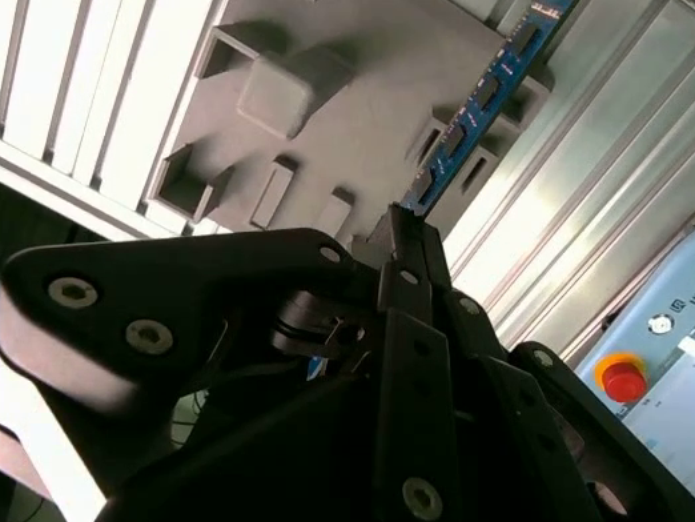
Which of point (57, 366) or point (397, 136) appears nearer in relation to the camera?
point (57, 366)

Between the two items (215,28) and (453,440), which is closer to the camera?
(453,440)

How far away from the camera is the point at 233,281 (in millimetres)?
93

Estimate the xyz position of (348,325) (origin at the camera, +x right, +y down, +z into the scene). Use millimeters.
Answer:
(0, 14, 112)

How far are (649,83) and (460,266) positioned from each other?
0.18 metres

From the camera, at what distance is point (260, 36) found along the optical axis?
0.35 m

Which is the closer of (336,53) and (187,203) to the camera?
(336,53)

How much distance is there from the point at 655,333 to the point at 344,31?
30.2 centimetres

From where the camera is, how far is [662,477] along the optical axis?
0.306ft

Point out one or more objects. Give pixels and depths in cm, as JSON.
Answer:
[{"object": "grey tray", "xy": [345, 112], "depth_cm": 36.4}, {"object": "red button", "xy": [625, 378], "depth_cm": 36.9}]

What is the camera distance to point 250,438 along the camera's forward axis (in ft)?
0.23

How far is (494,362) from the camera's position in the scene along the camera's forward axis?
0.10m

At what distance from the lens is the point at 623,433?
10.1 cm

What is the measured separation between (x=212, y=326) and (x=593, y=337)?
0.40 meters

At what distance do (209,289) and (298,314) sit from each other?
25mm

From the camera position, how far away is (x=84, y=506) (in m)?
0.07

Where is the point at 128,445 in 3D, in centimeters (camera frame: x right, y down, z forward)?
(-2.9, 2.5, 7.0)

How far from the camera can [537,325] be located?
42.0 centimetres
